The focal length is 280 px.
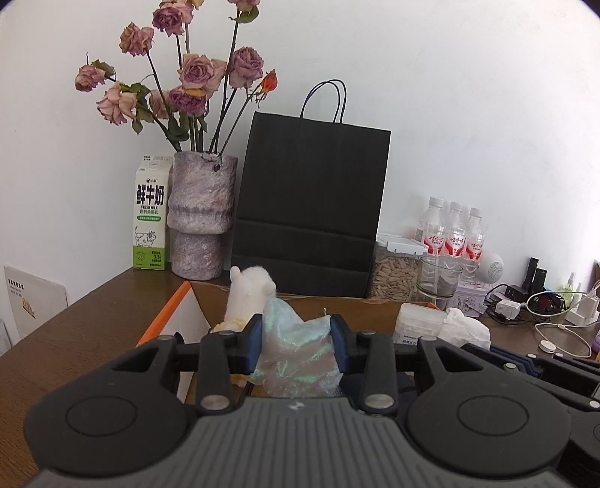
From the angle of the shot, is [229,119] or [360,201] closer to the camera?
[360,201]

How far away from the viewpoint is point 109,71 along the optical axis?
36.0 centimetres

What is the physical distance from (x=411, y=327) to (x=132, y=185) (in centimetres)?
64.1

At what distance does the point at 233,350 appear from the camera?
0.305ft

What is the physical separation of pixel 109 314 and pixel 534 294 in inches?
37.52

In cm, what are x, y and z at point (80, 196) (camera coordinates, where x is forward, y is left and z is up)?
(57.3, 58.3, 14.7)

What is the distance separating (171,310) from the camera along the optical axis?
0.250 metres

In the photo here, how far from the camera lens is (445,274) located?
1.627 ft

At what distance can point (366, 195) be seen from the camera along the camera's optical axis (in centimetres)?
47.2

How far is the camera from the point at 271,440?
0.046m

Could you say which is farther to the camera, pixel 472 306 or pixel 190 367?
pixel 472 306

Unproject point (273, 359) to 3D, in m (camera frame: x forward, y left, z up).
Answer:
(0.131, 0.012, -0.053)

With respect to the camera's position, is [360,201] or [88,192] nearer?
[360,201]

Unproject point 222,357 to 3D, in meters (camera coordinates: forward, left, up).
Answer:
(0.080, 0.023, -0.033)

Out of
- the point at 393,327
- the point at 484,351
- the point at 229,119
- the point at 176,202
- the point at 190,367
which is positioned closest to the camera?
the point at 190,367

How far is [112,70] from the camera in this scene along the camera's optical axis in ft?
1.196

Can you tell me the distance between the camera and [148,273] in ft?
1.645

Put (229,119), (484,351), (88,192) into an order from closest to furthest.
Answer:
(484,351) → (229,119) → (88,192)

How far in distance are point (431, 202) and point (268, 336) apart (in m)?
0.546

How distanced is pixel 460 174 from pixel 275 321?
629 mm

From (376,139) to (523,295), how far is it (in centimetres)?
57.3

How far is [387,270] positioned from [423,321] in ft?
0.765

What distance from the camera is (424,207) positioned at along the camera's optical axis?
590mm
